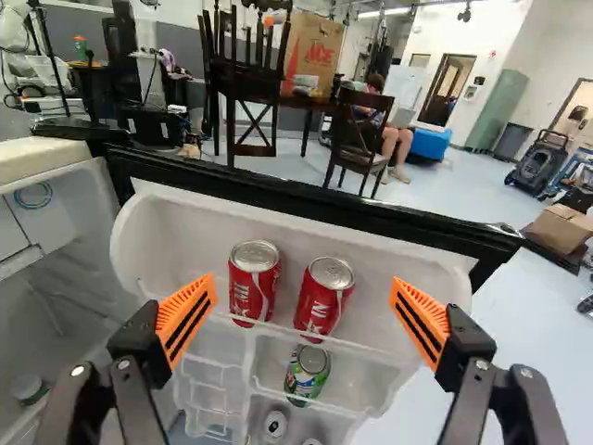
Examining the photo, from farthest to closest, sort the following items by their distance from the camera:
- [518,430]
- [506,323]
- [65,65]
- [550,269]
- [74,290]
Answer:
[550,269], [65,65], [506,323], [74,290], [518,430]

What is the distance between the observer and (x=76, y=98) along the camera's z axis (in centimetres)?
156.2

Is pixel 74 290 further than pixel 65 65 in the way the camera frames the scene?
No

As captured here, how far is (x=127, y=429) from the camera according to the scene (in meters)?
0.08

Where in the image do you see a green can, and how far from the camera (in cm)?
(308,374), 32.2 cm

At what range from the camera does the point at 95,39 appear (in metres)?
1.89

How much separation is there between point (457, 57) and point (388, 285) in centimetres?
791.5

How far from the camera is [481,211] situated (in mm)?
2467

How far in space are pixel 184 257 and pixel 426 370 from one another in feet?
3.40

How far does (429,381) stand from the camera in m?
0.86

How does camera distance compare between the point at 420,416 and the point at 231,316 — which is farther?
the point at 420,416

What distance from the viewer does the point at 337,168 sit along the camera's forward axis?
2828mm

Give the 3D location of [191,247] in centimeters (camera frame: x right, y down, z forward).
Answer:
(-15.0, 2.0, 28.9)

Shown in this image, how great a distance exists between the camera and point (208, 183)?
241 millimetres

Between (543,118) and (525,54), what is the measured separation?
1533 millimetres

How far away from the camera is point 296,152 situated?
318.2cm

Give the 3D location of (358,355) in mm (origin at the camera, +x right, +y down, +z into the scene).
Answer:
(63, 150, 267)

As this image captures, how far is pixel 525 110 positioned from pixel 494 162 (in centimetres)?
162.9
